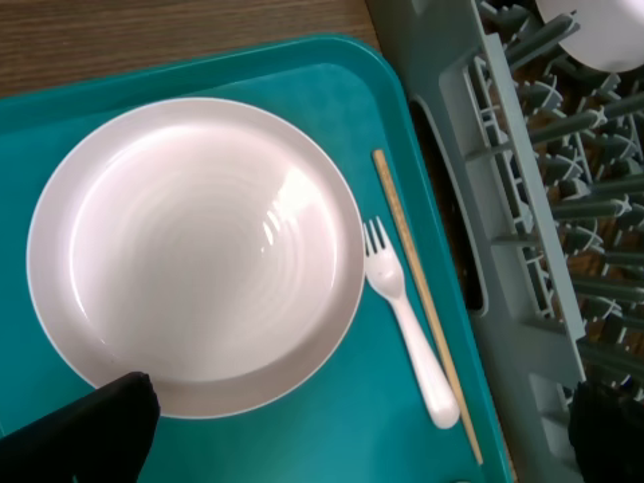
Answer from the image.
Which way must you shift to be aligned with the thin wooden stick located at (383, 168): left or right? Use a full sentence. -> To center on the thin wooden stick located at (383, 168), the arm must translate right.
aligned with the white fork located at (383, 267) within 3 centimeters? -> No
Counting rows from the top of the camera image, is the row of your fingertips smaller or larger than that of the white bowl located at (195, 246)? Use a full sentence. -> The row number is larger for the fingertips.
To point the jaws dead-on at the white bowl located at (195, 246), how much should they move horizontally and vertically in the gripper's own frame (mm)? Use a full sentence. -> To center the white bowl located at (195, 246) on the tool axis, the gripper moves 102 millimeters left and 46 millimeters down.
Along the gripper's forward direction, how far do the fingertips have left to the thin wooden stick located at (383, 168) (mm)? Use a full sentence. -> In the gripper's forward direction, the gap from the tips to the thin wooden stick located at (383, 168) measures 213 millimeters.
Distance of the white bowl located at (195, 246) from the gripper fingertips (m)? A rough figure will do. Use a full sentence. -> From the fingertips, the distance to the white bowl located at (195, 246) comes to 0.20 meters.
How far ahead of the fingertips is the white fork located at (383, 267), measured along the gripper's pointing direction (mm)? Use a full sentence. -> The forward distance from the fingertips along the tool axis to the white fork located at (383, 267) is 184 millimeters.
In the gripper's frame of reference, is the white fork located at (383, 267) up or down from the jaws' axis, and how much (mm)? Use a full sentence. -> The up/down move of the end effector in its own frame that lines it up with the white fork located at (383, 267) is 71 millimeters down.
